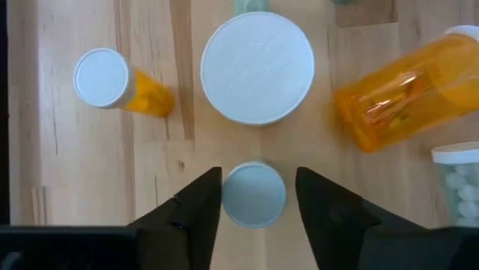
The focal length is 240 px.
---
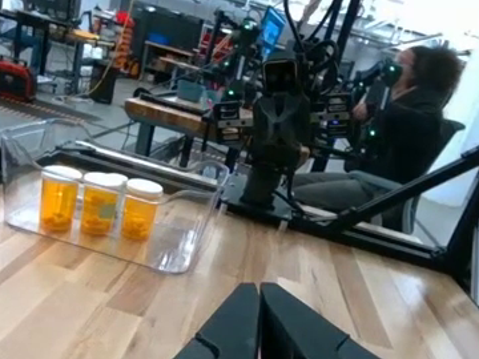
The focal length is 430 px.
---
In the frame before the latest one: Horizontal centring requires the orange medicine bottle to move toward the left.
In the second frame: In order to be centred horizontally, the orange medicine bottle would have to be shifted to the right.
